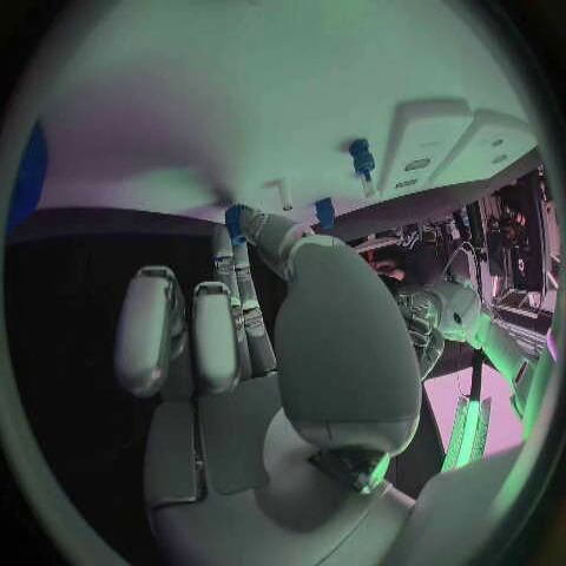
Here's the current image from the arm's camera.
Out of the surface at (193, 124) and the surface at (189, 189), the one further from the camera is the surface at (189, 189).
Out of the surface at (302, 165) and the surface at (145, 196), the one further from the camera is the surface at (302, 165).
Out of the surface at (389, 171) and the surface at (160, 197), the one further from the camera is the surface at (389, 171).
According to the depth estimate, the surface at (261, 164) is 8.7 centimeters from the camera.
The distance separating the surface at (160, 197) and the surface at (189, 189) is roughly 2.0 centimeters.
